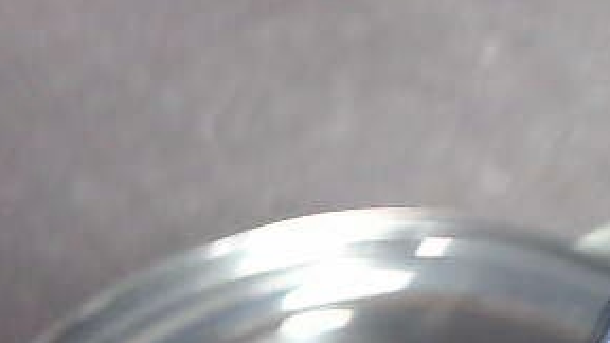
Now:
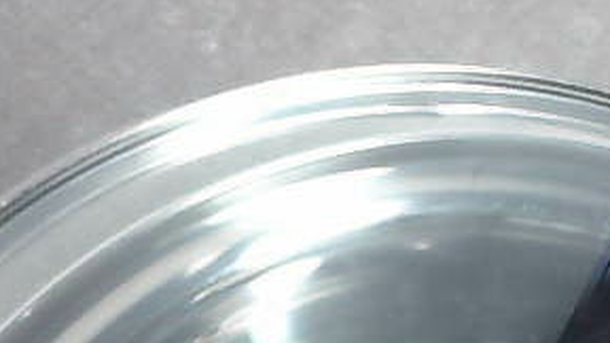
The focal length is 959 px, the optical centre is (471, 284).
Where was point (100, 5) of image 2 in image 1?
[107, 83]
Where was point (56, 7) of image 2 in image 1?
[66, 81]
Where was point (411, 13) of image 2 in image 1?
[388, 115]
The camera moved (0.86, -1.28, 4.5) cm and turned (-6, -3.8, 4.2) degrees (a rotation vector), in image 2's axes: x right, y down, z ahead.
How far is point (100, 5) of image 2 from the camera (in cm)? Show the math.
Same point in image 1: (107, 83)
Lens distortion: small
Corrected for the turn = (107, 83) rotated by (6, 3.8, -4.2) degrees = (152, 7)
Disparity in x = 152 − 100 = 52 px
Pixels from centre = 152 − 471 = -319 px
Depth = (focal length × move right − pixels from centre × move ahead) ÷ disparity = (959 × 0.86 − (-319) × 4.5) ÷ 52 = (824.74 − (-1435.5)) ÷ 52 = 2260.24 ÷ 52 = 43.5 cm
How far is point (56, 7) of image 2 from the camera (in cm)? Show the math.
Same point in image 1: (66, 81)
Lens distortion: small
Corrected for the turn = (66, 81) rotated by (6, 3.8, -4.2) degrees = (112, 9)
Disparity in x = 112 − 56 = 56 px
Pixels from centre = 112 − 471 = -359 px
Depth = (focal length × move right − pixels from centre × move ahead) ÷ disparity = (959 × 0.86 − (-359) × 4.5) ÷ 56 = (824.74 − (-1615.5)) ÷ 56 = 2440.24 ÷ 56 = 43.6 cm
